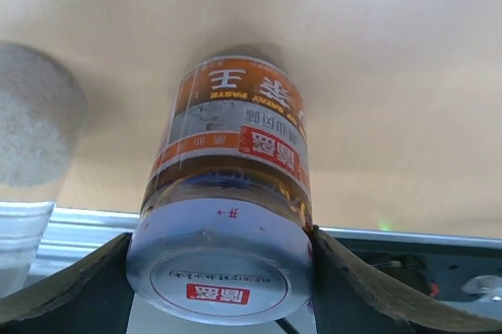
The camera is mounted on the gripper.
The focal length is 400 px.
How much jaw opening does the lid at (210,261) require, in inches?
Around 2.2 inches.
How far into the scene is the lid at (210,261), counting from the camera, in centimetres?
Around 11.6 centimetres.
